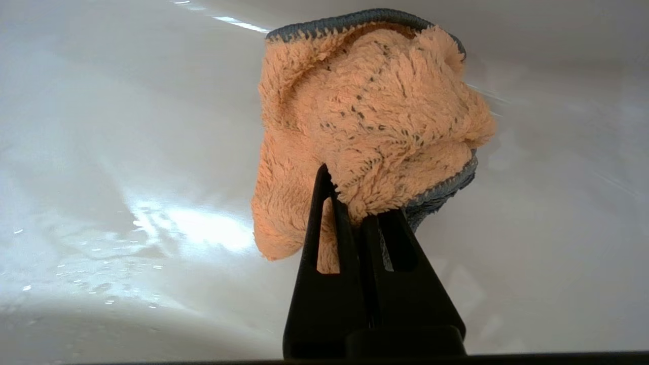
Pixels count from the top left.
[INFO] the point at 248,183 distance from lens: 0.214 m
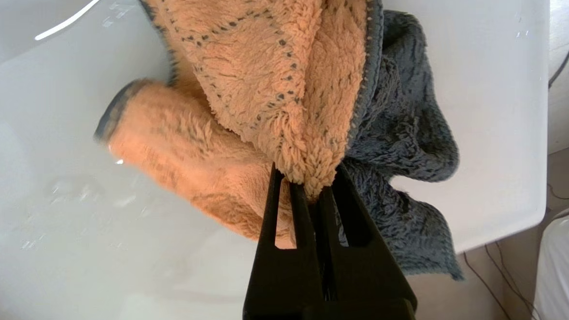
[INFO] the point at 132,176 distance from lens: 0.160 m
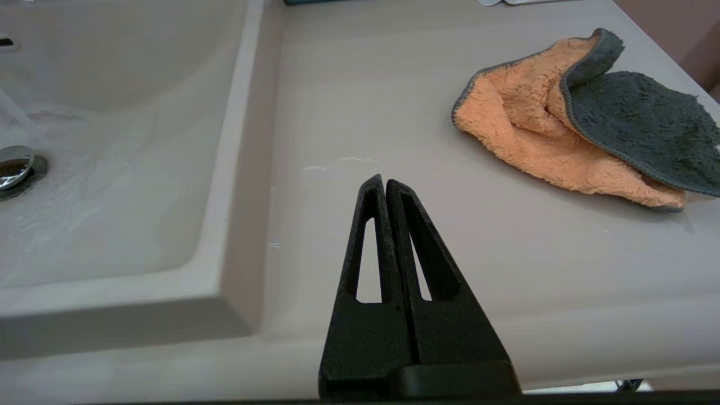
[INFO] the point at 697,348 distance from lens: 0.198 m
